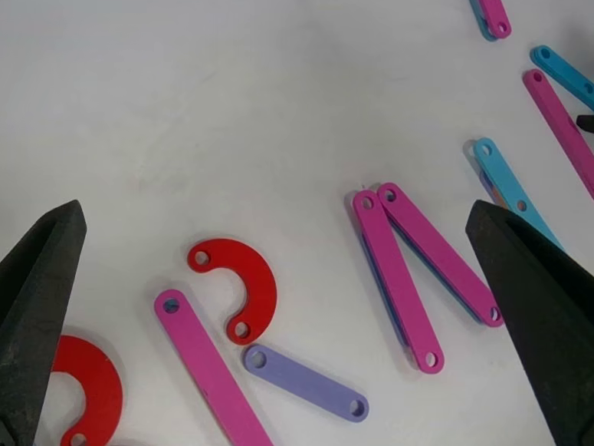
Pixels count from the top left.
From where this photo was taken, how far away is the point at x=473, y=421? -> 34.4 cm
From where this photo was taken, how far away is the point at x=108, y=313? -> 27.8 cm
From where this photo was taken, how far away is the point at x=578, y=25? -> 49.1 cm
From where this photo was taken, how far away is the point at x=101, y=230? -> 28.9 cm
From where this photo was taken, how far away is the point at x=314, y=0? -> 39.4 cm
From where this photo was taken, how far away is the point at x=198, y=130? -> 33.0 cm
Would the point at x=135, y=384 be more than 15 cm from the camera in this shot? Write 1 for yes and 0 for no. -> 1
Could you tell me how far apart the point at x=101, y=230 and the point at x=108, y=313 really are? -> 5.0 cm
